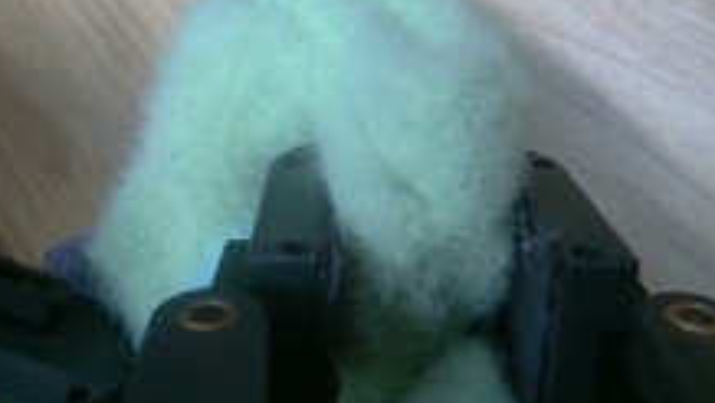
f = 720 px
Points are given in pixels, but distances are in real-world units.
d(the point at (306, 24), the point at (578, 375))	5.2 centimetres
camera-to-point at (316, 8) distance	8.9 centimetres
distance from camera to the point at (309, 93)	8.8 centimetres
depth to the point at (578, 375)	7.6 centimetres
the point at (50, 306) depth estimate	8.7 centimetres
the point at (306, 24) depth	8.9 centimetres
